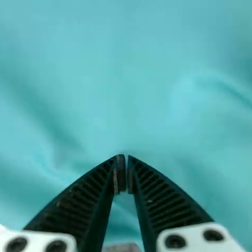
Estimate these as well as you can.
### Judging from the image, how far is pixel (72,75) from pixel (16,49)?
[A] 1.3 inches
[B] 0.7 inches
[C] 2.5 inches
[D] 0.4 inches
A

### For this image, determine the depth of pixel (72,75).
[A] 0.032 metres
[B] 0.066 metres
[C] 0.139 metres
C

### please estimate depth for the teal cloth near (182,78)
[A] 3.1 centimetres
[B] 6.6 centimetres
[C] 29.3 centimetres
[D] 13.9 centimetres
D

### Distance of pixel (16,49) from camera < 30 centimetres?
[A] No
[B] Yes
B

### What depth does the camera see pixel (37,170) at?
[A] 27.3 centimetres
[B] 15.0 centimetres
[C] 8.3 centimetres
B

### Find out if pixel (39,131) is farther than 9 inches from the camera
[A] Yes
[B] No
B

